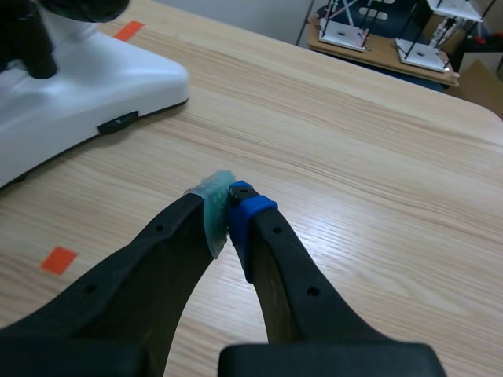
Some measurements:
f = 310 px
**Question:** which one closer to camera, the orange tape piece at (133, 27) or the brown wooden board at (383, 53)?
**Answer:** orange tape piece

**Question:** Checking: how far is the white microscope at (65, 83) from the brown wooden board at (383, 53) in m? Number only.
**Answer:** 1.051

